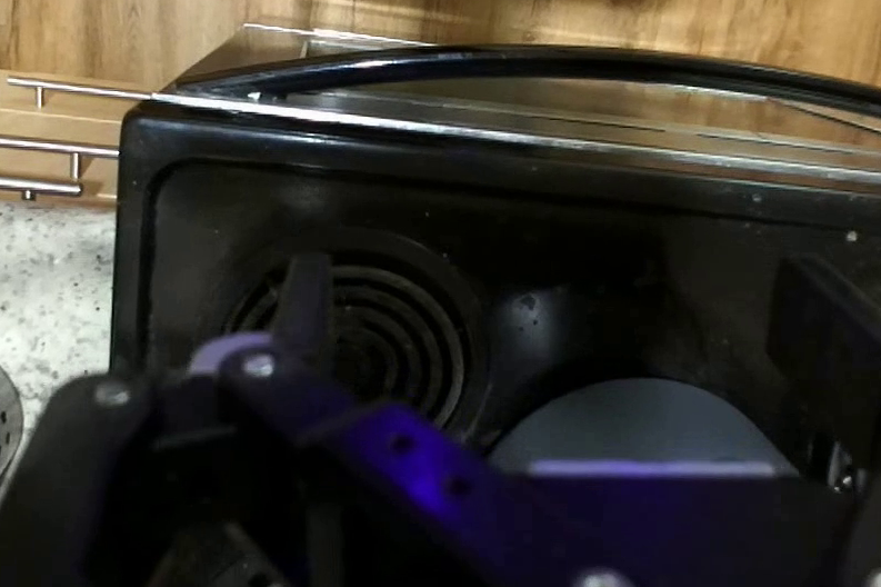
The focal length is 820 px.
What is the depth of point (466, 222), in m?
0.509
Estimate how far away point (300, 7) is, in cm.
142.4
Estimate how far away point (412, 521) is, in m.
0.081
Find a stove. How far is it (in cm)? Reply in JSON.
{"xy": [554, 199], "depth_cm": 50.9}
